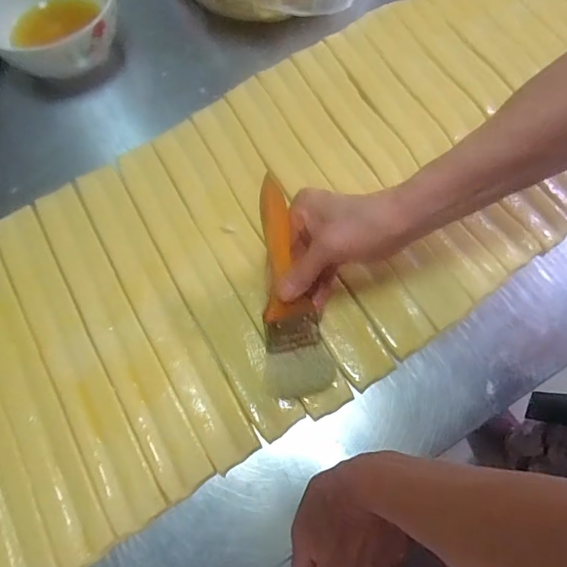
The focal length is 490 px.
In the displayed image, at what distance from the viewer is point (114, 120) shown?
547mm

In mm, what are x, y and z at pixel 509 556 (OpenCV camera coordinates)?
(101, 122, 226)

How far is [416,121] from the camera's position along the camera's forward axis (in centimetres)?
52.3

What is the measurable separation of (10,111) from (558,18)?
63.3cm

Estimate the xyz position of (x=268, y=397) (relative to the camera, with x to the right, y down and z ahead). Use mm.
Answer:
(-13, 98, 428)

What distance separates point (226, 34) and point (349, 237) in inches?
13.96

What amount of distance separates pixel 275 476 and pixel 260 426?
0.04 m

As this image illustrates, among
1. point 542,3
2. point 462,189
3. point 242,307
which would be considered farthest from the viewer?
point 542,3

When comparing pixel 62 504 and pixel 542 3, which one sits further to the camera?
pixel 542 3

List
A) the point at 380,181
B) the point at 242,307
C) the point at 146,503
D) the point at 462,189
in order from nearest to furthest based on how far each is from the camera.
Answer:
the point at 462,189 < the point at 146,503 < the point at 242,307 < the point at 380,181

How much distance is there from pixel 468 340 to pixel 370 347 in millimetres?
87

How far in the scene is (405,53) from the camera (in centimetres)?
55.5

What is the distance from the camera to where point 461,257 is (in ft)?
1.53

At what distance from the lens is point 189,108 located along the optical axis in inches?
21.67

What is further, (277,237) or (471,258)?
(471,258)

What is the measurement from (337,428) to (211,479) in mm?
111

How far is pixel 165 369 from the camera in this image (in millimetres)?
435

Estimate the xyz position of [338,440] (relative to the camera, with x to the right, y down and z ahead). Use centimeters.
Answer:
(4.6, 13.1, 41.6)

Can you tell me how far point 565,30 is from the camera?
0.56 meters

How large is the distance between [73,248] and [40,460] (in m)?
0.19

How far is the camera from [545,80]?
340mm

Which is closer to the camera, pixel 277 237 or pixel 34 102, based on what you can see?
pixel 277 237

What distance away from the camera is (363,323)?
1.459 feet
